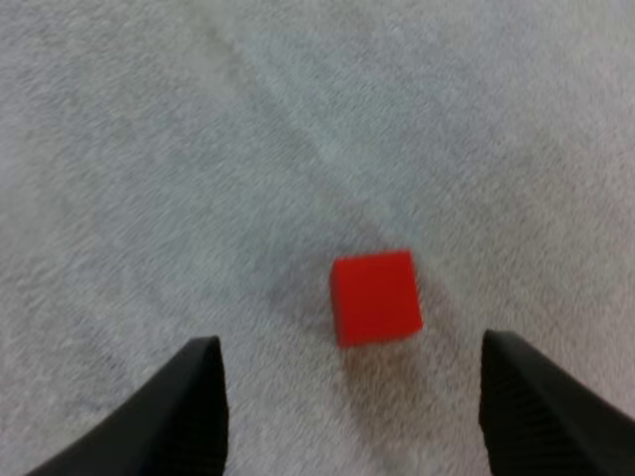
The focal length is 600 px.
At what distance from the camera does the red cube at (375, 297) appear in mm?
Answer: 268 mm
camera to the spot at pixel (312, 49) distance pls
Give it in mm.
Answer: 330 mm
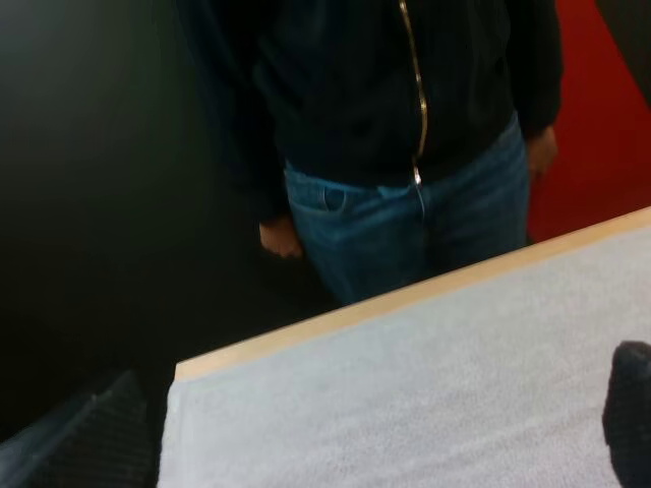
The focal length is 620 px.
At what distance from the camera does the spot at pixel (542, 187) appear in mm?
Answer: 1118 mm
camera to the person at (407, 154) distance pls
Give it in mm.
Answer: 868 mm
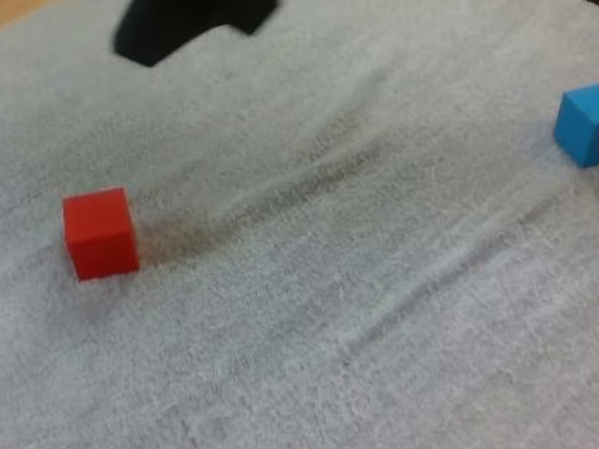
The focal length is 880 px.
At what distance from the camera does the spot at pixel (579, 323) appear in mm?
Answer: 520 mm
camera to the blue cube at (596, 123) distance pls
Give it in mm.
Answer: 586 mm
